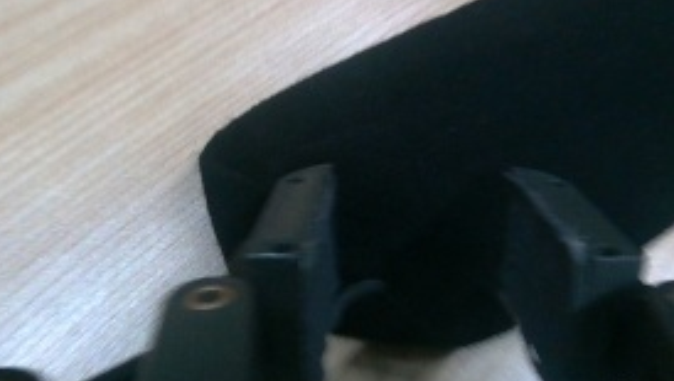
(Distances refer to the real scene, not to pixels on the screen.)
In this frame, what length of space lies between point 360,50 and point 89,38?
69 mm

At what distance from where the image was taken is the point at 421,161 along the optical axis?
11.2 centimetres

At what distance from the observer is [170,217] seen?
0.121m

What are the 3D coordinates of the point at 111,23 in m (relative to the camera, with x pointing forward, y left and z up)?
(0.142, 0.058, 0.043)

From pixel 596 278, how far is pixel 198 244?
8.0 cm

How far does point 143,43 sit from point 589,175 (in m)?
0.115

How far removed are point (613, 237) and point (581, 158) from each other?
56mm

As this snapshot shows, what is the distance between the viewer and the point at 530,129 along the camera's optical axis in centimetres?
12.5

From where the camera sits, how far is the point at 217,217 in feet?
0.359

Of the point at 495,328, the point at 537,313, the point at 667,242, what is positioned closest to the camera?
the point at 537,313

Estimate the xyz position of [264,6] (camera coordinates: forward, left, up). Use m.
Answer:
(0.147, 0.019, 0.050)

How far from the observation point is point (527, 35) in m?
0.145

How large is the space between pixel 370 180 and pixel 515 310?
3.7 cm

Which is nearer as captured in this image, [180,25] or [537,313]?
[537,313]

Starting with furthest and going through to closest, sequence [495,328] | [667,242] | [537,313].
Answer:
[667,242], [495,328], [537,313]

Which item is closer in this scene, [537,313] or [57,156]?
[537,313]

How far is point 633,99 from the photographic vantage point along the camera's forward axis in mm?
138

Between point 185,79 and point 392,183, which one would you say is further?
point 185,79

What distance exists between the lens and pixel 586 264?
69mm

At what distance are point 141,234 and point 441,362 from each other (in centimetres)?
7.0

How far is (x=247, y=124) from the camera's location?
0.118 meters

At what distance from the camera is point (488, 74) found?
0.139 m

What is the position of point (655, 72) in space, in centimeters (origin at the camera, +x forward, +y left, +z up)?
(14.2, -8.8, 3.3)
